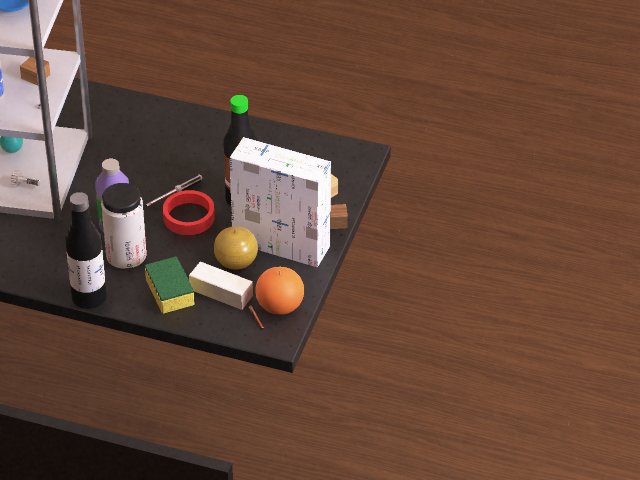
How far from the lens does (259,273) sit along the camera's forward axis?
3.580 metres

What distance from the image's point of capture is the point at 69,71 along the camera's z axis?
3.660 meters

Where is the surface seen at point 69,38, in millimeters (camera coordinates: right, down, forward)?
(-661, -532, 5401)

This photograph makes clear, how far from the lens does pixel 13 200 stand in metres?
3.688

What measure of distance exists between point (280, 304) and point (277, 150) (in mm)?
267

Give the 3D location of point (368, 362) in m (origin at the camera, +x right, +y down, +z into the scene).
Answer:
(0.108, 0.274, 4.571)

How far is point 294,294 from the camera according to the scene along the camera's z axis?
3464mm

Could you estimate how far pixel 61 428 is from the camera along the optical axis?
3183mm

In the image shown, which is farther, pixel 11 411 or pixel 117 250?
pixel 117 250

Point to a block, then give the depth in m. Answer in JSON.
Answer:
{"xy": [221, 285], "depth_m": 3.505}

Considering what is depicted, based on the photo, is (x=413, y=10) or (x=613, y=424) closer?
(x=613, y=424)

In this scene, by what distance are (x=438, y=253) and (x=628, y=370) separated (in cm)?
55.1

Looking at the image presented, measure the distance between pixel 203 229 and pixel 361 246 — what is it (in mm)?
1227

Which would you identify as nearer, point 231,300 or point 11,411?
point 11,411

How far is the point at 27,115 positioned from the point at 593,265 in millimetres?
1704

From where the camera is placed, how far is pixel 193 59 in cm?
534.1

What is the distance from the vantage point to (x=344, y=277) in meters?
4.764

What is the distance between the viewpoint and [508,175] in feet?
16.476
